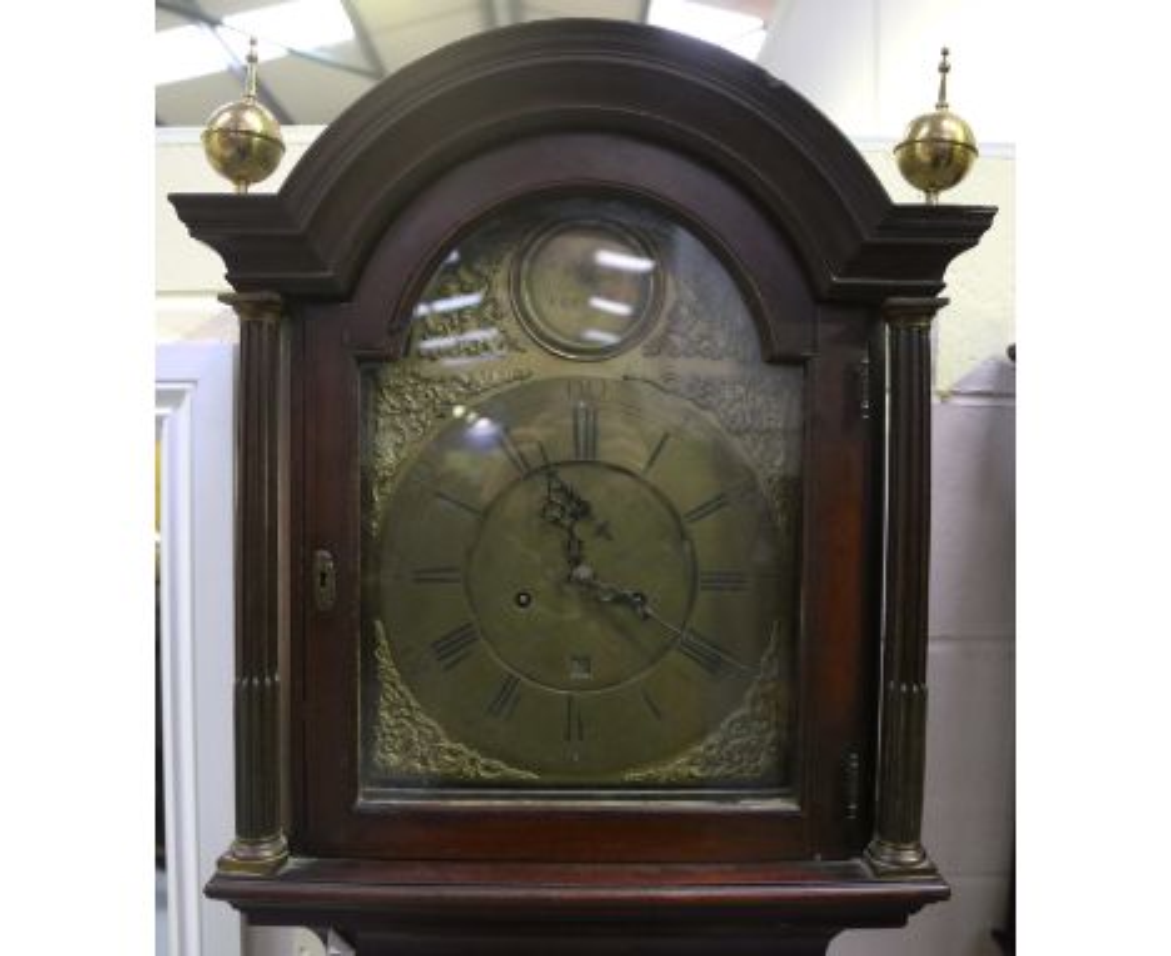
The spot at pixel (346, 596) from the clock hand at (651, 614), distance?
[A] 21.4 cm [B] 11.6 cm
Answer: [A] 21.4 cm
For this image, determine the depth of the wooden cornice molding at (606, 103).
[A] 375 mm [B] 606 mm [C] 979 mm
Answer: [B] 606 mm
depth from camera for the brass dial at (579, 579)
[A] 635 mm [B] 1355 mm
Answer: [A] 635 mm
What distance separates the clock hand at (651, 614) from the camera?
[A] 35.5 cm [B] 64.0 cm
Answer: [B] 64.0 cm
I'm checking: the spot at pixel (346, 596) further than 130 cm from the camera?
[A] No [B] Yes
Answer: [A] No
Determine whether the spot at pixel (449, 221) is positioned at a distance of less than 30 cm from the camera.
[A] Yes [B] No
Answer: [B] No
